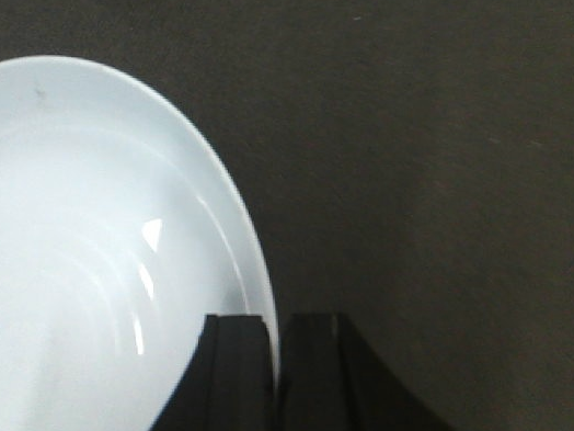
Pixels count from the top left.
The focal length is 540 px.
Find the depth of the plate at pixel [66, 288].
About 16.8 centimeters from the camera.
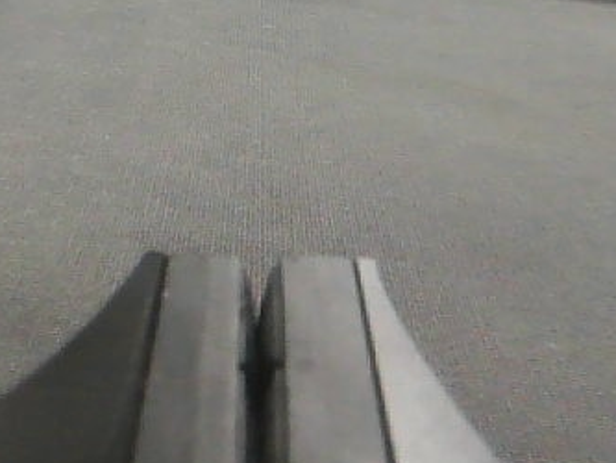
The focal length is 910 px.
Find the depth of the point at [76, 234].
About 40.7 centimeters from the camera.
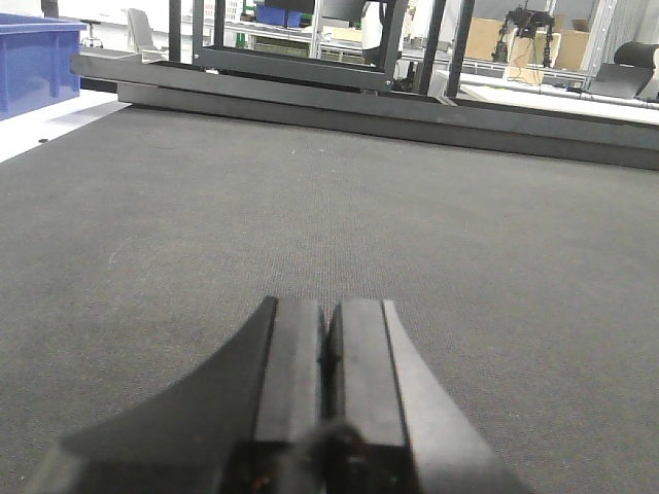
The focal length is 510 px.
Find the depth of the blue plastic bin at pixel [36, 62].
About 96.9 centimeters from the camera.
